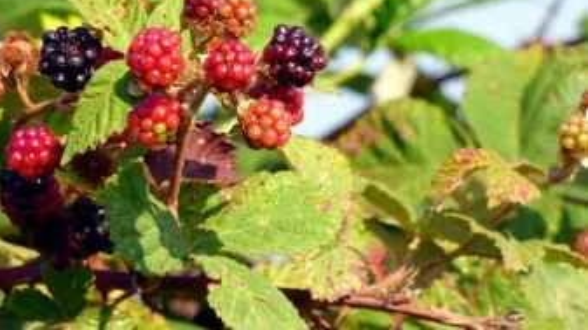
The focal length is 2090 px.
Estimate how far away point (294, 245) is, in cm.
62.3
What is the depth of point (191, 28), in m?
0.62
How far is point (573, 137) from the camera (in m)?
0.69
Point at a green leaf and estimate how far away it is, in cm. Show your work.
Position in the image: (274, 217)
Opposite edges: (196, 234), (346, 201)
Size in the image = sqrt((346 - 196)**2 + (234 - 201)**2) = 154 px
Real size ~ 4.6 cm
Distance = focal length * real size / size in the image = 2090 * 4.6 / 154 = 62.4 cm
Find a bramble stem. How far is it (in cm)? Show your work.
Position in the image: (184, 149)
Opposite edges: (177, 222), (201, 84)
Size in the image = sqrt((201 - 177)**2 + (222 - 84)**2) = 140 px
Real size ~ 4.1 cm
Distance = focal length * real size / size in the image = 2090 * 4.1 / 140 = 61.2 cm
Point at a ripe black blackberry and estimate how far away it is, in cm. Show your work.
Position in the image: (74, 234)
Opposite edges: (41, 250), (103, 219)
Size in the image = sqrt((103 - 41)**2 + (250 - 219)**2) = 69 px
Real size ~ 2.2 cm
Distance = focal length * real size / size in the image = 2090 * 2.2 / 69 = 66.6 cm
